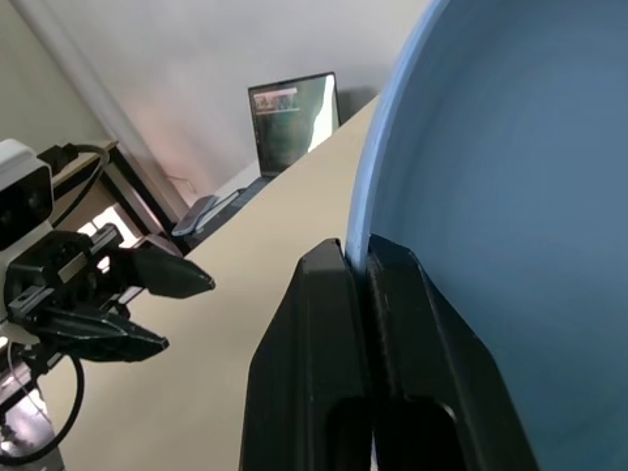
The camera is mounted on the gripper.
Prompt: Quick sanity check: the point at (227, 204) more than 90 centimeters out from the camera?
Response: yes

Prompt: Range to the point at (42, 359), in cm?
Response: ~29.5 centimeters

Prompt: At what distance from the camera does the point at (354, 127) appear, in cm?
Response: ~77.2 centimeters

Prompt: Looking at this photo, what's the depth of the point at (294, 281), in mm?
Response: ~80 millimeters

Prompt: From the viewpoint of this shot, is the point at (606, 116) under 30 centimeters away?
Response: yes

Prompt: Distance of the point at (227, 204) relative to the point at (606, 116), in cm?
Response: ~106.0 centimeters

